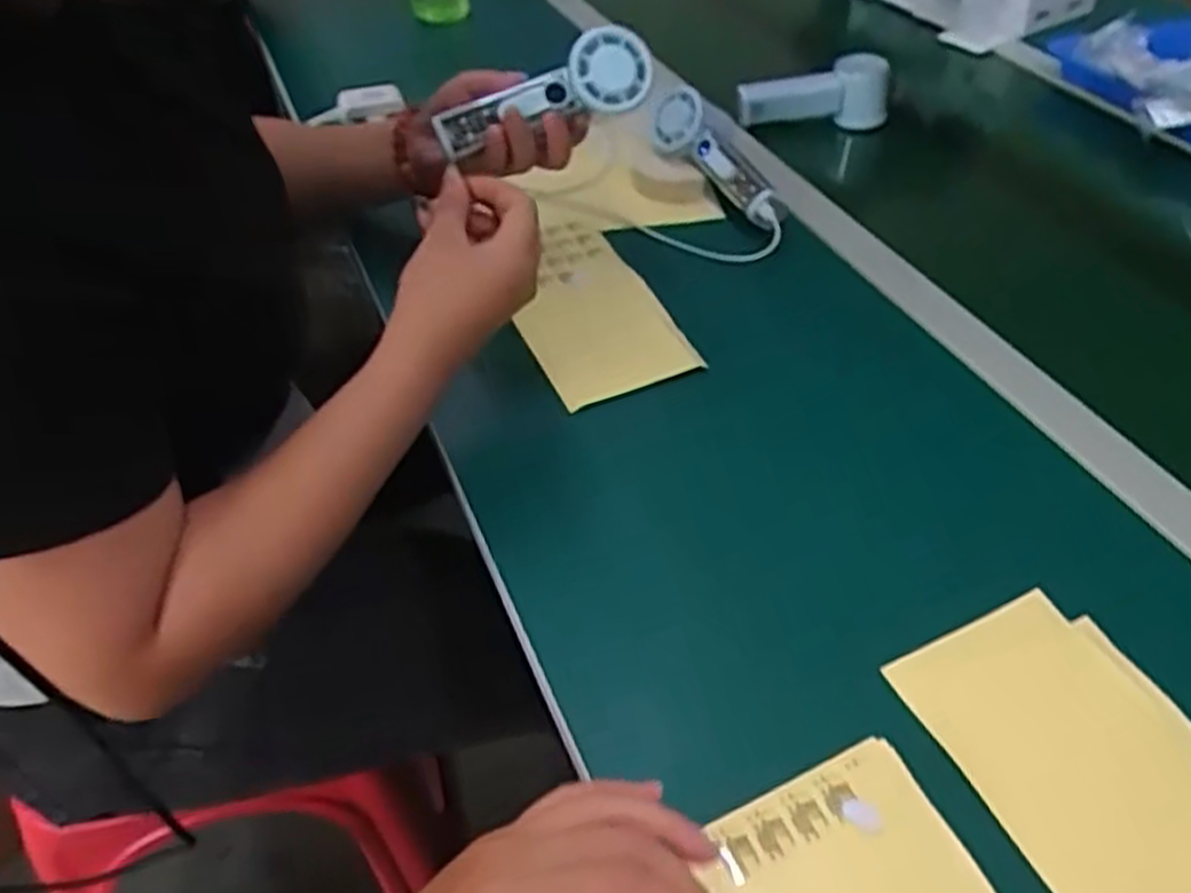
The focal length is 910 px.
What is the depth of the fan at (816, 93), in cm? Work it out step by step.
Opposite edges: (736, 92), (888, 92)
Real size ≈ 15.3 cm
Size in pixels = 888 - 736 = 152 px
Depth = focal length × real size / size in pixels = 910 × 15.3 / 152 = 91.6 cm
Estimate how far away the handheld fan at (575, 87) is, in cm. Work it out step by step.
Opposite edges: (432, 124), (652, 57)
Real size ≈ 15.7 cm
Size in pixels = √((652 - 432)² + (124 - 57)²) = 230 px
Depth = focal length × real size / size in pixels = 910 × 15.7 / 230 = 62.1 cm
